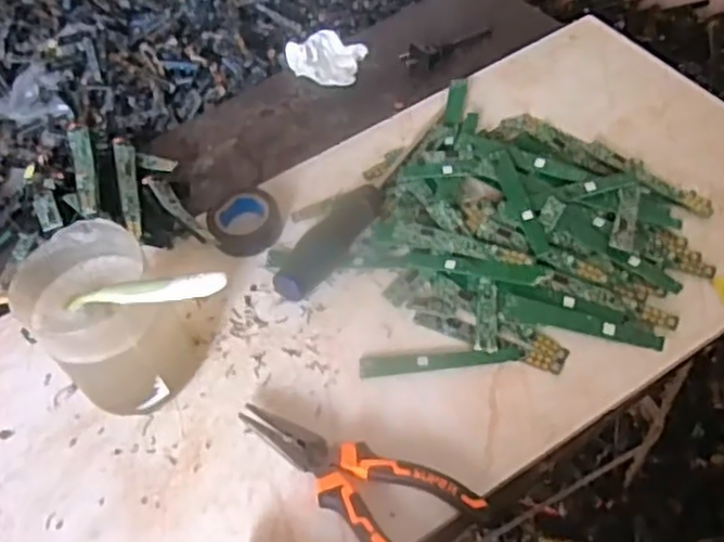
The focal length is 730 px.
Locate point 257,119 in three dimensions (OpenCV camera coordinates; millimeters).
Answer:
(-88, -127, 620)

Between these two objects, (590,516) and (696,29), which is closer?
(590,516)

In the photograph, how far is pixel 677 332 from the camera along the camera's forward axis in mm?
449

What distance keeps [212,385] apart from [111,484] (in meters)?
0.082

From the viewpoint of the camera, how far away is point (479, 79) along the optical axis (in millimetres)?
607

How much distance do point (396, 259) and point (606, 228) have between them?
0.143 meters

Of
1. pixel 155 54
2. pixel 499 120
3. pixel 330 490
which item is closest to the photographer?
pixel 330 490

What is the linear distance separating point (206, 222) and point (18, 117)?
93.4cm

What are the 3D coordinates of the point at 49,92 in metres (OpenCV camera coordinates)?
(-0.549, -0.312, 1.303)

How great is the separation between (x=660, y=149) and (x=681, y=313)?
151 mm

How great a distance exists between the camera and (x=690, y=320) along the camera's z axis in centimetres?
45.4

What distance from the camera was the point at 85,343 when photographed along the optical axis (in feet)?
1.214

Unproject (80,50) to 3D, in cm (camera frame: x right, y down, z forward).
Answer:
(-50.4, -39.5, 133.3)

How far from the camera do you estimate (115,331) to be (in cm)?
38.3

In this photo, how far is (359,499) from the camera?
0.396 meters

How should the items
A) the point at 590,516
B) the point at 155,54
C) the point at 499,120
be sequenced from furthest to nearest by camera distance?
the point at 155,54
the point at 590,516
the point at 499,120

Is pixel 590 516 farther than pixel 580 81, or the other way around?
pixel 590 516

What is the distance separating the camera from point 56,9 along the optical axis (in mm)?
1391

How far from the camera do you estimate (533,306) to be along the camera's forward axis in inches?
18.29

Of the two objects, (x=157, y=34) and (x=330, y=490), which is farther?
(x=157, y=34)

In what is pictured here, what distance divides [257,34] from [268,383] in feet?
3.223

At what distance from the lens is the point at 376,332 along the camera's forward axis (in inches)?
18.60

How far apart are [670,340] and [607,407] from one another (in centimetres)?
6.2
